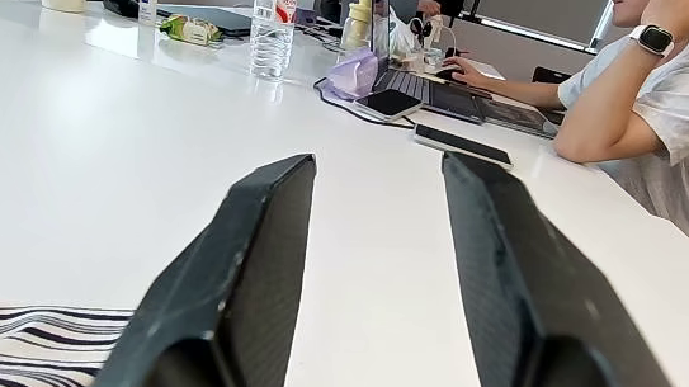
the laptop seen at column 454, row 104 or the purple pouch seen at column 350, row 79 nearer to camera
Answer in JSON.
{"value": "purple pouch"}
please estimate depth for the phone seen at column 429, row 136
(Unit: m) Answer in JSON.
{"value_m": 0.610}
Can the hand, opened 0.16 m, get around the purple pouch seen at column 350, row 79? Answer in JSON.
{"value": true}
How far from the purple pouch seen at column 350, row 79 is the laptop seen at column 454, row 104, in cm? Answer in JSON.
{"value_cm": 28.8}
